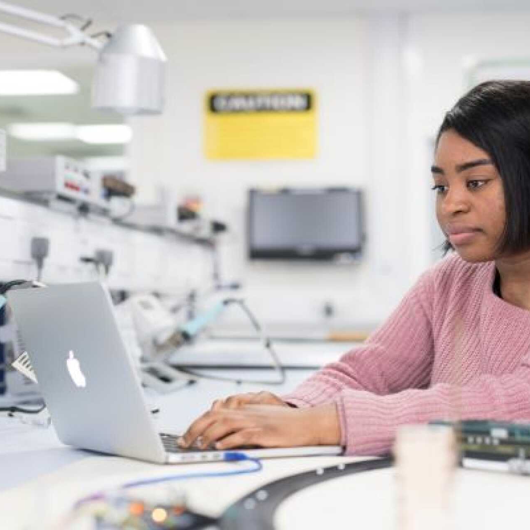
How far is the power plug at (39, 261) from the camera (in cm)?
225.2
